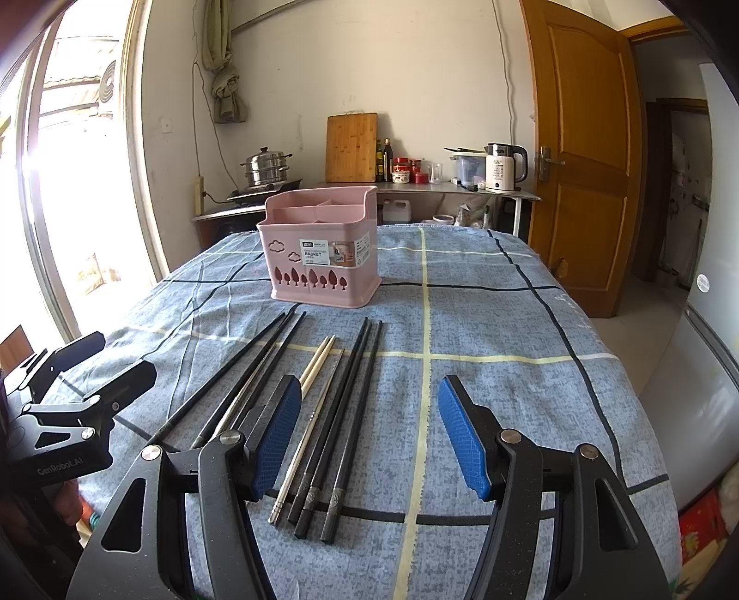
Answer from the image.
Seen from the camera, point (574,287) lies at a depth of 1.35 metres.
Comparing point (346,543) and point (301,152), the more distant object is point (301,152).
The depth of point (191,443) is 0.18 metres.
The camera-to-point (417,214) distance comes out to 1.62 metres.
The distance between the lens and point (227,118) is 1.37 metres.
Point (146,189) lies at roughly 1.00 metres from the camera.
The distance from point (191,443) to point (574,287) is 1.82 metres.
